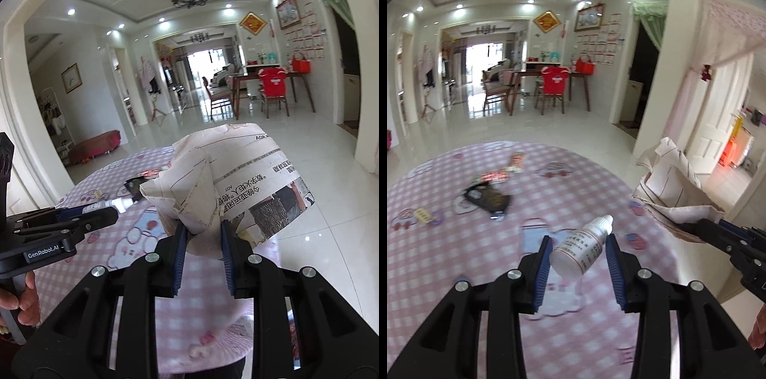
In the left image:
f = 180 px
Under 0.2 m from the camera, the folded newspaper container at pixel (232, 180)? Yes.
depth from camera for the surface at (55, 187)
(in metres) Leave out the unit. 1.49
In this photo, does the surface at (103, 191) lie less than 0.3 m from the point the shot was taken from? No.
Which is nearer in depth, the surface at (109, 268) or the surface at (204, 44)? surface at (109, 268)
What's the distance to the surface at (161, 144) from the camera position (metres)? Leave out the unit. 2.58
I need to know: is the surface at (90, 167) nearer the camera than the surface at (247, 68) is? Yes.
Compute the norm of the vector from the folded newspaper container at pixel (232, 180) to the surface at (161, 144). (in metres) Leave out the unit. 2.57
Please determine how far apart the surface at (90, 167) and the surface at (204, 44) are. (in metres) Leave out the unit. 4.52
